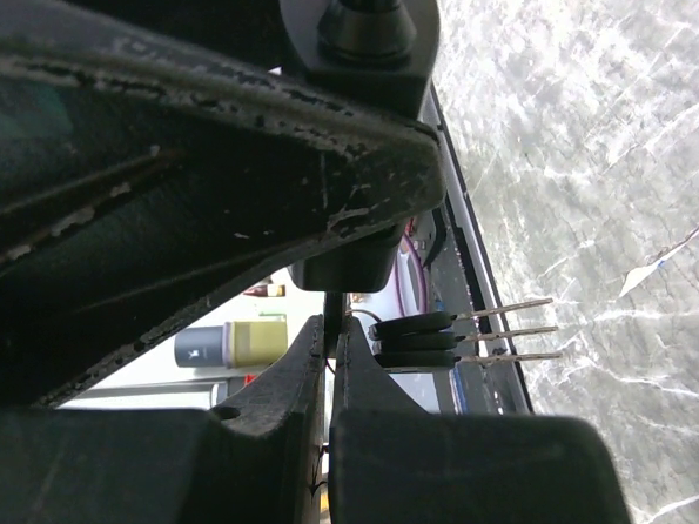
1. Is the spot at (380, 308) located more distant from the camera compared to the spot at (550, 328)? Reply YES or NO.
YES.
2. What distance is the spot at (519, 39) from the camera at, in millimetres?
About 285 mm.
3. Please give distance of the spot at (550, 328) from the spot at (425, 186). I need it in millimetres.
About 220 mm.
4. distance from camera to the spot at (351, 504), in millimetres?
About 30 mm.
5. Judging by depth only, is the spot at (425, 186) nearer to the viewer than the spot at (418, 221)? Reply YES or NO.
YES.
